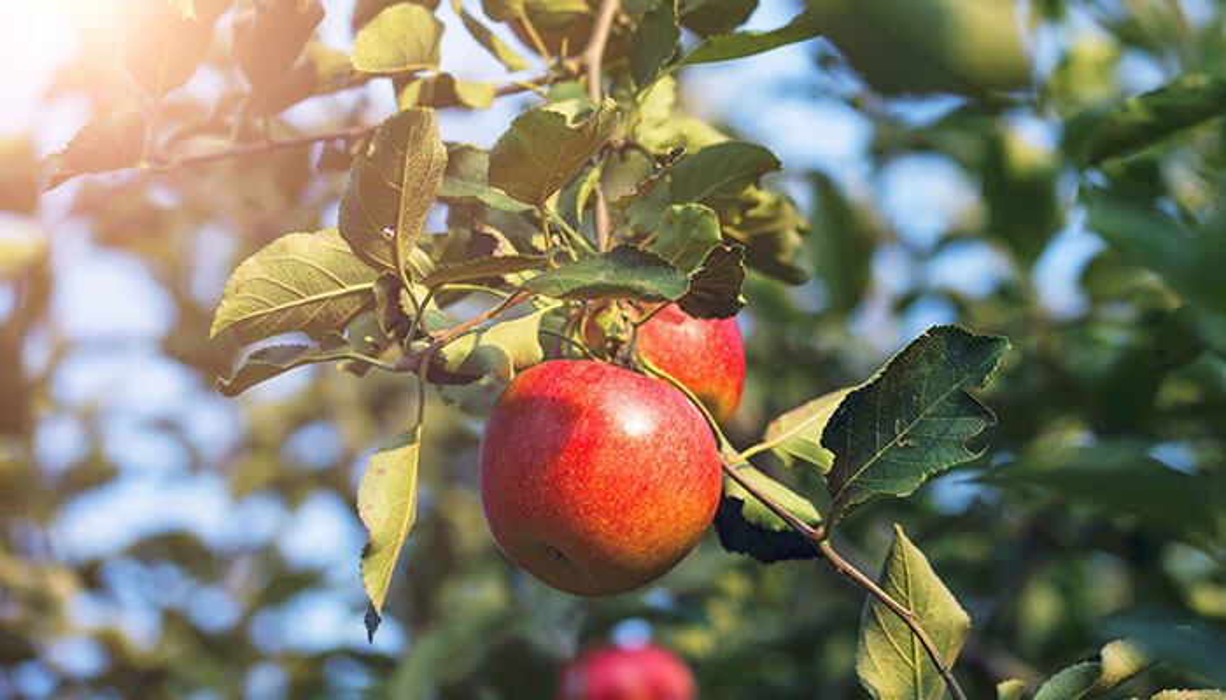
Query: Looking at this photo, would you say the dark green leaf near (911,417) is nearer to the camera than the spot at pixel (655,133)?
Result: yes
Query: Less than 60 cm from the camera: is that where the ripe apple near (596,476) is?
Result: yes
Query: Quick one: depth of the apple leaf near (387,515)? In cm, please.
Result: 43.6 cm
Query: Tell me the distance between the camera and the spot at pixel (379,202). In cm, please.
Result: 42.7 cm
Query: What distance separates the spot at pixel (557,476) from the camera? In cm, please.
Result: 45.4 cm
